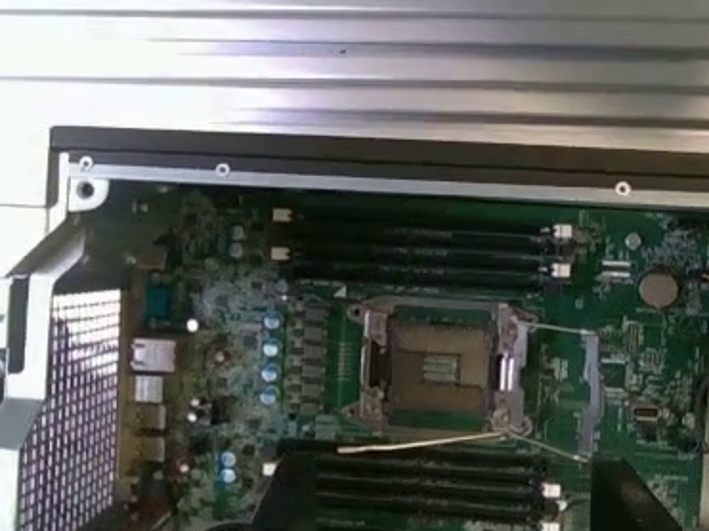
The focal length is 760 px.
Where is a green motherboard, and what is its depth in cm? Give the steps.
Position in the image: (503, 340)
Endpoints: (164, 419), (702, 448)
Size in pixels = √((702 − 164)² + (448 − 419)²) = 539 px
True size ≈ 28.8 cm
Depth = focal length × true size / size in pixels = 760 × 28.8 / 539 = 40.6 cm
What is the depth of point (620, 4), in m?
0.425
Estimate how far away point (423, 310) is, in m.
0.408
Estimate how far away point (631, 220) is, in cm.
40.2
